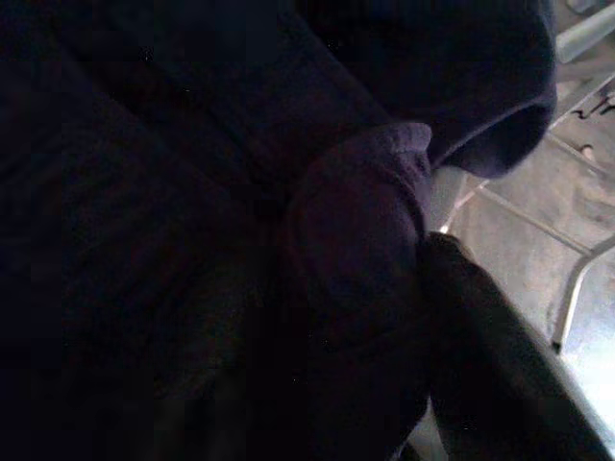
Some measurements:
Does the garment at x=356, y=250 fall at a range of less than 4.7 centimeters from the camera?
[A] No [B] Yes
A
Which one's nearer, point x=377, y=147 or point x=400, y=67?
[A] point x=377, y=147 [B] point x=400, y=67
A
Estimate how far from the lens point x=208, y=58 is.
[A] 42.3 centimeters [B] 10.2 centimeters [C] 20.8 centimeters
B
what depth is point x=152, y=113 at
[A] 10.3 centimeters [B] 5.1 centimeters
A
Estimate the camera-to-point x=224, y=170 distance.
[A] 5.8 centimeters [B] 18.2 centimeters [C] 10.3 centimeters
C
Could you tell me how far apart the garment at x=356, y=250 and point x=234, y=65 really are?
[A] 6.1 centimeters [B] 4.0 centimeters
A
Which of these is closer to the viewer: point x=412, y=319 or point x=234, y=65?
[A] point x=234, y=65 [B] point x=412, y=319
B
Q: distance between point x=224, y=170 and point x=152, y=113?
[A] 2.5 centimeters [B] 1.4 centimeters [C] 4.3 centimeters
A
